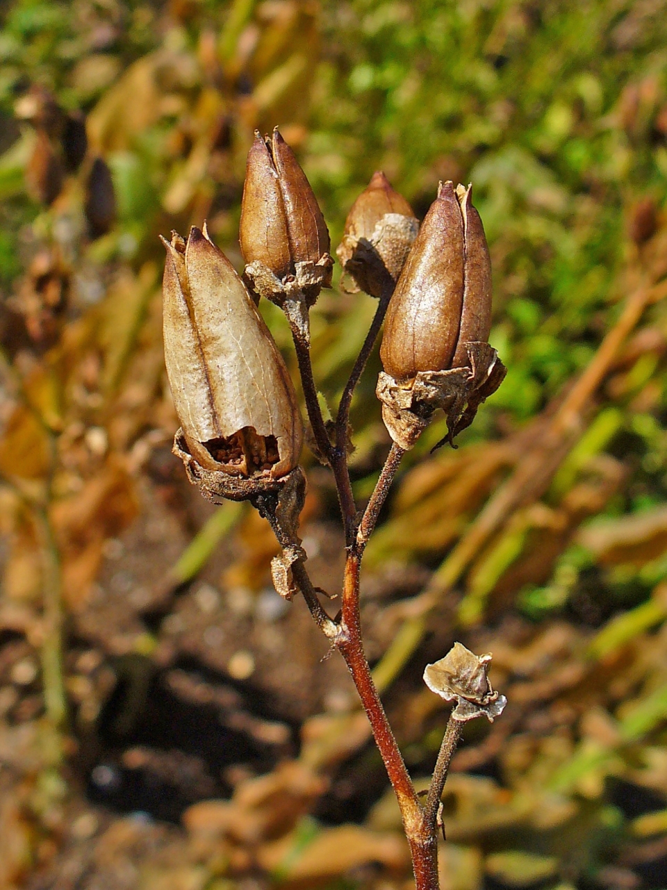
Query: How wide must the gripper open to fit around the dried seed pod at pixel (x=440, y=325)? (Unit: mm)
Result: Around 9 mm
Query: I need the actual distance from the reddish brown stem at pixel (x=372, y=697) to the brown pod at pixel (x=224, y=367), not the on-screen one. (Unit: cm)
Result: Around 3.1 cm
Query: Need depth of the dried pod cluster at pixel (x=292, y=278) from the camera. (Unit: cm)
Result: Around 10.8 cm
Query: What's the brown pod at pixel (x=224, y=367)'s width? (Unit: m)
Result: Around 0.009 m
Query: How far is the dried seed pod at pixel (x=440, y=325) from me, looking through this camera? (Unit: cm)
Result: Around 10.2 cm
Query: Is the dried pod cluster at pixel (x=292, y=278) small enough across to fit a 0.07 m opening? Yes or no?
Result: Yes
